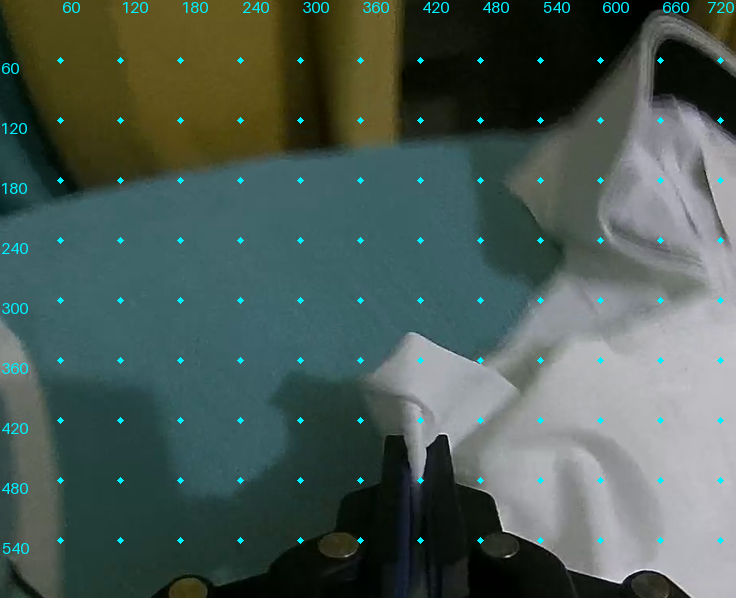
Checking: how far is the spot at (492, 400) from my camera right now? ~5.6 inches
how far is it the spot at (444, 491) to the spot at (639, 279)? ~5.0 inches
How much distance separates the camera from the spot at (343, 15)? ~10.3 inches
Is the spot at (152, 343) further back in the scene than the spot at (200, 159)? no
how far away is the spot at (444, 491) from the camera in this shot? ~3.8 inches
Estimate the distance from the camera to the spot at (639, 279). ~6.7 inches
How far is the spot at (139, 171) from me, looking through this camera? ~12.4 inches
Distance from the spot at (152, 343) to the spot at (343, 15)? ~8.8 inches
